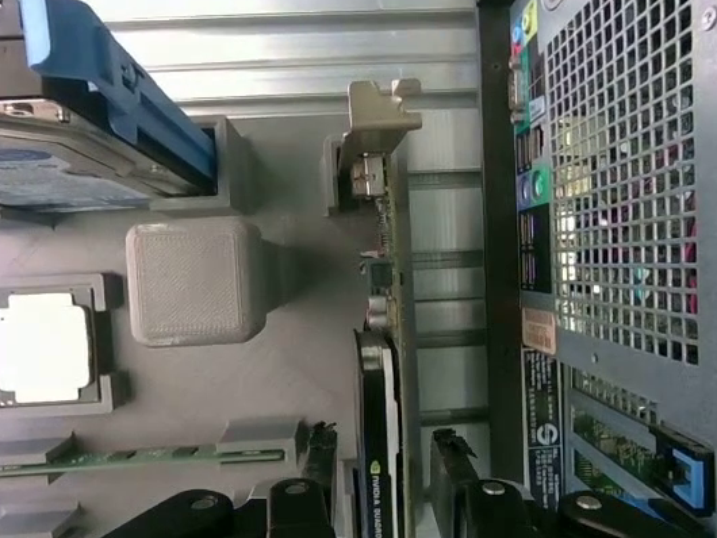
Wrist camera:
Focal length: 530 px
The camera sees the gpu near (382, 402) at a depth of 0.18m.
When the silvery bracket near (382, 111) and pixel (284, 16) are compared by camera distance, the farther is pixel (284, 16).
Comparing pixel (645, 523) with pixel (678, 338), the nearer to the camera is pixel (645, 523).
